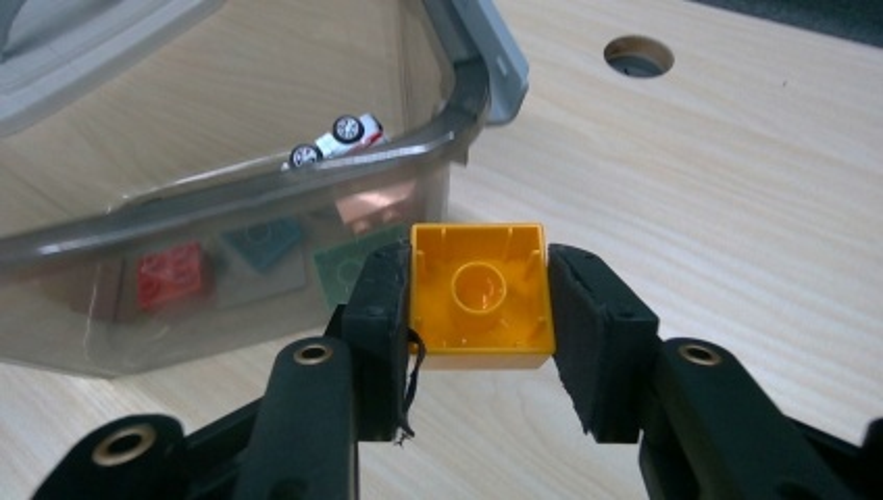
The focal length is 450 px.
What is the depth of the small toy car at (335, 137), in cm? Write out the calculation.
Physical span: about 4.9 cm
Edges: (292, 152), (379, 123)
Span in the image = sqrt((379 - 292)^2 + (152 - 123)^2) = 92 px
Distance = focal length * physical span / span in the image = 450 * 4.9 / 92 = 24.0 cm
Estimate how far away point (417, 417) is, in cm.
21.2
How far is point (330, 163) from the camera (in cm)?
12.3
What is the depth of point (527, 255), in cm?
11.3
